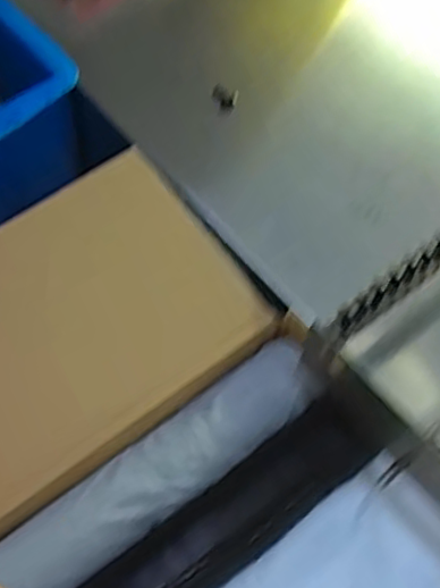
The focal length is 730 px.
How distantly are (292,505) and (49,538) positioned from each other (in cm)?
14.6

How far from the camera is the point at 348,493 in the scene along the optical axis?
469 millimetres

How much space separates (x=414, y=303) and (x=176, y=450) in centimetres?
20.2

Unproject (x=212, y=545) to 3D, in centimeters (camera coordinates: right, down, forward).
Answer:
(-0.5, 14.8, 43.4)

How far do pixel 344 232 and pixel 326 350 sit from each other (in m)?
0.178

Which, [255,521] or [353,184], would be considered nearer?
[255,521]

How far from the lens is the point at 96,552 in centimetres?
42.5

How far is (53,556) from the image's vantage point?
0.417 m

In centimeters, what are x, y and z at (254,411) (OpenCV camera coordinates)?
(2.1, 7.4, 46.5)

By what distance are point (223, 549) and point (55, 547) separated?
99 millimetres

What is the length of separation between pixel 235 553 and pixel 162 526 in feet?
0.150

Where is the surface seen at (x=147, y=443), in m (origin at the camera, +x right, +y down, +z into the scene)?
(-0.046, 0.094, 0.459)

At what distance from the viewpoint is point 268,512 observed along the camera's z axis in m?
0.446

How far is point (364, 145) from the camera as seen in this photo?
55.4 centimetres

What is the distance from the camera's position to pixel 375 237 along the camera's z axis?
566mm

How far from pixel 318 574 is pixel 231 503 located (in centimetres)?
6.9

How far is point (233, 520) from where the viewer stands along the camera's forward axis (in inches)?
17.38

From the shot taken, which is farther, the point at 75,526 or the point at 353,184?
the point at 353,184

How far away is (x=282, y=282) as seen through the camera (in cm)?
60.3

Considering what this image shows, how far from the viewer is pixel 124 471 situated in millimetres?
442
